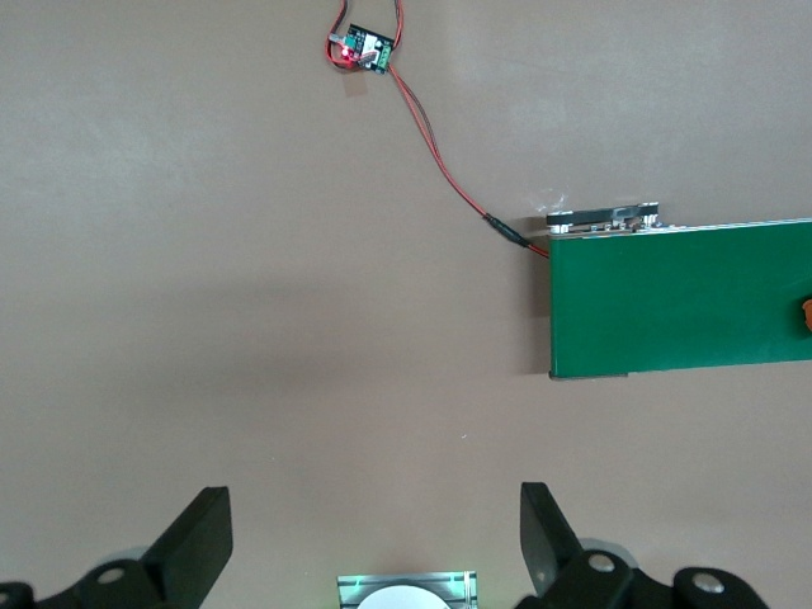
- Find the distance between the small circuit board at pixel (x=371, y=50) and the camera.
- 19.9 in.
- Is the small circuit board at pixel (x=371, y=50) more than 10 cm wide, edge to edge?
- No.
